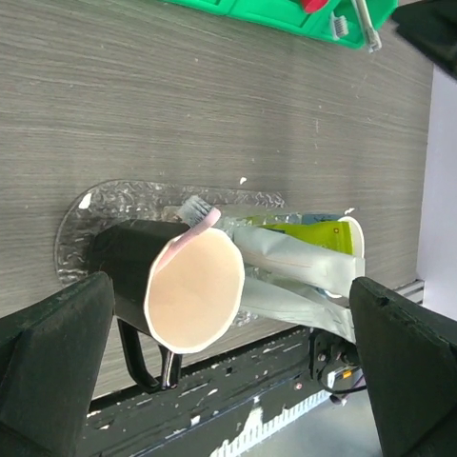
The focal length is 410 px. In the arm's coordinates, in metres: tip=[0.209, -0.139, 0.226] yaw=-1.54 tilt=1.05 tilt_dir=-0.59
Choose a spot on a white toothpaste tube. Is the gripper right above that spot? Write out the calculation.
White toothpaste tube: at (290, 262)
Going straight down, the gripper lands at: (23, 237)
Gap right in the picture ≈ 0.152 m
Gap up in the picture ≈ -0.022 m
Picture right, in the arm's axes = (cos(yaw), sin(yaw)) = (cos(-1.54), sin(-1.54)) = (0.031, -1.000)
Picture up, in the arm's axes = (-sin(yaw), cos(yaw)) = (1.000, 0.031)
Move = gap right × picture right + gap up × picture up = 0.152 × (0.031, -1.000) + (-0.022) × (1.000, 0.031) = (-0.017, -0.153) m
Target = tip + move = (0.209, -0.139) + (-0.017, -0.153) = (0.192, -0.292) m
Distance to move = √((-0.017)² + (-0.153)²) = 0.154 m
Lined up (within 0.02 m)? 0.154 ≥ 0.02, so no
